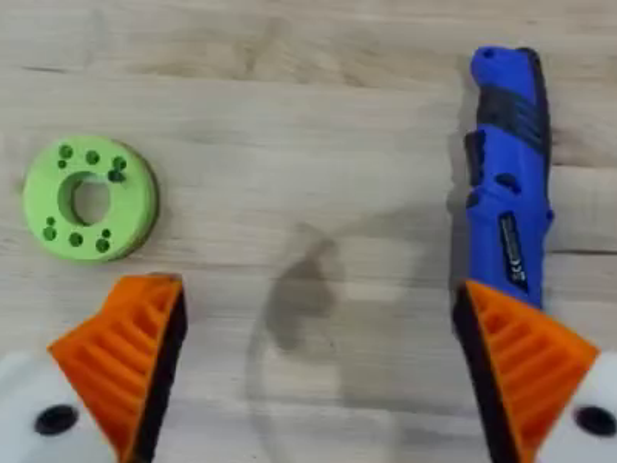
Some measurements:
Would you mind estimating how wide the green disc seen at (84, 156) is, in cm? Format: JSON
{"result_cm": 9}
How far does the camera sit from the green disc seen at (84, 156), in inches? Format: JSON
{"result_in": 15}
